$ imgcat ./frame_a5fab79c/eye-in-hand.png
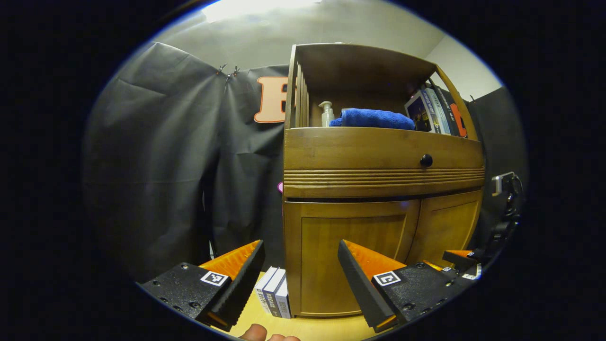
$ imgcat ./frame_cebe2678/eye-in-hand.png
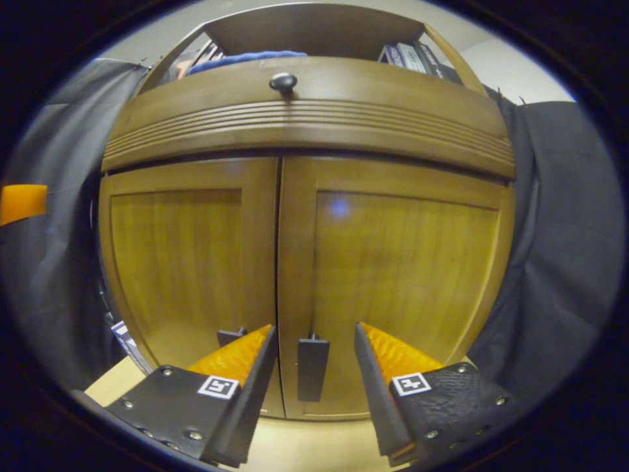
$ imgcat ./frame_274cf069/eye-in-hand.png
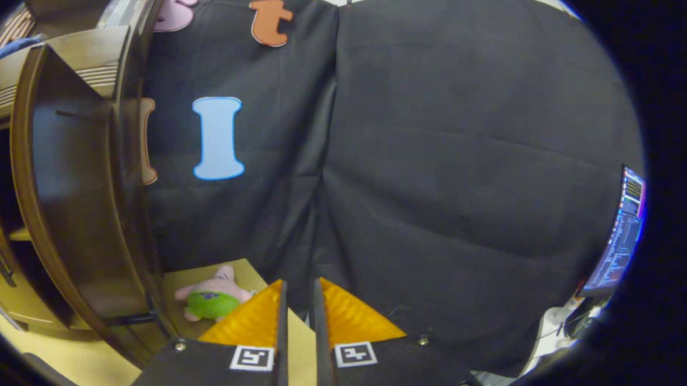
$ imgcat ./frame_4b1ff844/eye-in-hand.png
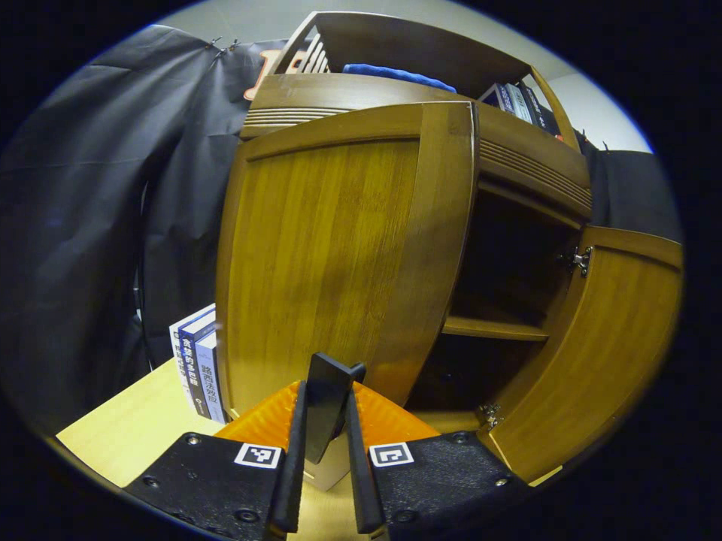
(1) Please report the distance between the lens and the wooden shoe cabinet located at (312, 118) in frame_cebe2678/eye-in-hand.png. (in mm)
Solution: 155 millimetres
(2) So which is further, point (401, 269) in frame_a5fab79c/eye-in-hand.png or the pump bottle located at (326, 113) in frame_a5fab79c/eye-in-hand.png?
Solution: the pump bottle located at (326, 113) in frame_a5fab79c/eye-in-hand.png
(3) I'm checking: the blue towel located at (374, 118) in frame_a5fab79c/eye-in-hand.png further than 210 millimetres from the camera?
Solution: yes
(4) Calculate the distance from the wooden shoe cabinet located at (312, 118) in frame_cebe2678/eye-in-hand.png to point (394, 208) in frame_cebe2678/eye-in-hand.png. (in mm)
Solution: 115 millimetres
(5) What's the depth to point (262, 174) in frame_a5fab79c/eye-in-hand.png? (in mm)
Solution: 619 millimetres
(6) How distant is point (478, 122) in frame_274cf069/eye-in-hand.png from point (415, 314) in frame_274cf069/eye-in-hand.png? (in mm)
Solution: 754 millimetres
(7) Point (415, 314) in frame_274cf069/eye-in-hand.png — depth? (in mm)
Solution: 753 millimetres
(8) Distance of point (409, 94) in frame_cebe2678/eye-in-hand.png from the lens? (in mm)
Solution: 150 millimetres
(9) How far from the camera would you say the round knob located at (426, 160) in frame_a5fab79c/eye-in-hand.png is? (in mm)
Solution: 221 millimetres
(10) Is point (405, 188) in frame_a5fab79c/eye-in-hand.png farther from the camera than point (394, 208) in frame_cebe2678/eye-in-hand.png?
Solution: yes
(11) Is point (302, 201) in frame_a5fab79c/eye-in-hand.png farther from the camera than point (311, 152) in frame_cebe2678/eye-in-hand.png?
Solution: yes
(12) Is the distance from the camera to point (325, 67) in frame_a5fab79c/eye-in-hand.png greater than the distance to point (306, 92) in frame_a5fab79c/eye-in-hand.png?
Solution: no
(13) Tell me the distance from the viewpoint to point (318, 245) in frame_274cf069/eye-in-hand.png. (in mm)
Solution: 1088 millimetres
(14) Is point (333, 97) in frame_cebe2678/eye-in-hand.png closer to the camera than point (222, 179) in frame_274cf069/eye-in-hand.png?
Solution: yes
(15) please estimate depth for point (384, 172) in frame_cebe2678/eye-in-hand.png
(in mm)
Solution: 167 millimetres
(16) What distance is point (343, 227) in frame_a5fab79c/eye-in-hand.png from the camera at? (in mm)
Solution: 253 millimetres
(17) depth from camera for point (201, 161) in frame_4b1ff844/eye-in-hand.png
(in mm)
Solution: 499 millimetres
